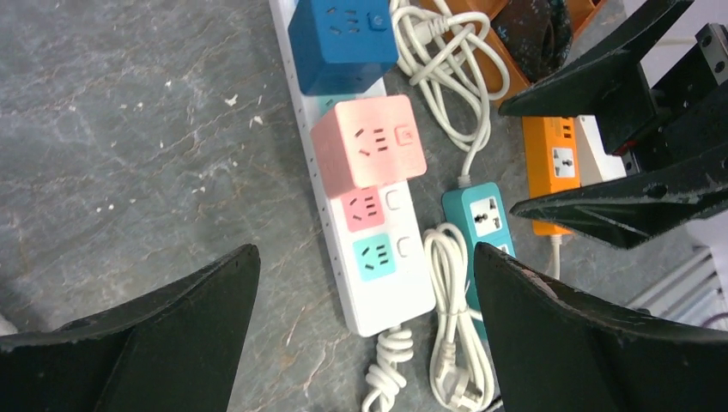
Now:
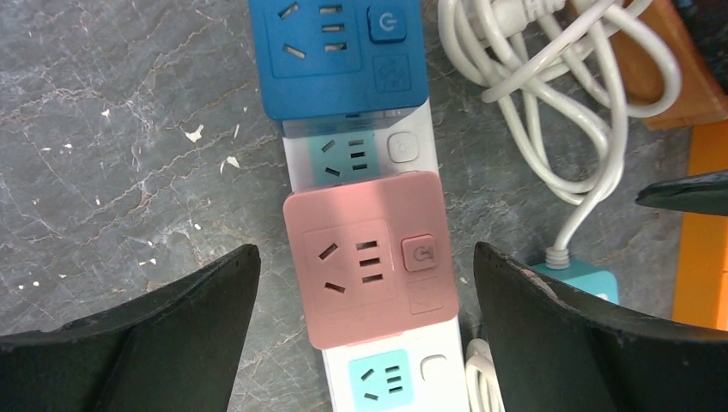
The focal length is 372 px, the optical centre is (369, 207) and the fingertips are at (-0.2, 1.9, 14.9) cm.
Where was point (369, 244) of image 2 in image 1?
[379, 130]
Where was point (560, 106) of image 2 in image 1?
[452, 86]
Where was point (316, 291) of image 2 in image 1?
[354, 154]
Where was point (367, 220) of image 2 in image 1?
[378, 117]
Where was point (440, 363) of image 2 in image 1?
[408, 243]
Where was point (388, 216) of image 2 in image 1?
[388, 115]
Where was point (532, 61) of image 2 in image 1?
[435, 58]
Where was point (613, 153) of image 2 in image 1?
[483, 115]
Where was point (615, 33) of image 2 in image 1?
[475, 49]
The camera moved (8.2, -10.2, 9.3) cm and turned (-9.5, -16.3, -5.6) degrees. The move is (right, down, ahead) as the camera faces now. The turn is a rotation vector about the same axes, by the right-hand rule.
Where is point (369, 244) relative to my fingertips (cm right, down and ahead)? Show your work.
Same point in image 1: (379, 130)
Lens distortion: small
With the camera's turn undone = (379, 130) rotated by (9.5, 16.3, 5.6) degrees = (504, 63)
Parallax in y = 63 - 244 = -181 px
Pixels from centre = 63 - 207 = -144 px
Depth = (focal length * move down - pixels from centre * move ahead) / parallax = (372 * (-10.2) - (-144) * 9.3) / (-181) = (-3794.4 - (-1339.2)) / (-181) = -2455.2 / (-181) = 13.6 cm
Right of the camera = (x - centre x) * depth / focal length = (369 - 369) * 13.6 / 372 = 0.0 cm
Down from the camera = (y - centre y) * depth / focal length = (244 - 207) * 13.6 / 372 = 1.4 cm
From the fingertips = (right, down, depth) - fingertips = (0.0, 1.4, 13.6) - (-0.2, 1.9, 14.9) = (0.2, -0.5, -1.3) cm
Between the fingers? maybe
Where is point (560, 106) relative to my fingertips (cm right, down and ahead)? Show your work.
Same point in image 1: (452, 86)
Lens distortion: small
With the camera's turn undone = (452, 86) rotated by (9.5, 16.3, 5.6) degrees = (604, 9)
Parallax in y = 9 - 106 = -97 px
Pixels from centre = 9 - 207 = -198 px
Depth = (focal length * move down - pixels from centre * move ahead) / parallax = (372 * (-10.2) - (-198) * 9.3) / (-97) = (-3794.4 - (-1841.4)) / (-97) = -1953 / (-97) = 20.1 cm
Right of the camera = (x - centre x) * depth / focal length = (560 - 369) * 20.1 / 372 = 10.3 cm
Down from the camera = (y - centre y) * depth / focal length = (106 - 207) * 20.1 / 372 = -5.5 cm
From the fingertips = (right, down, depth) - fingertips = (10.3, -5.5, 20.1) - (-0.2, 1.9, 14.9) = (10.5, -7.4, 5.2) cm
Between the fingers? no
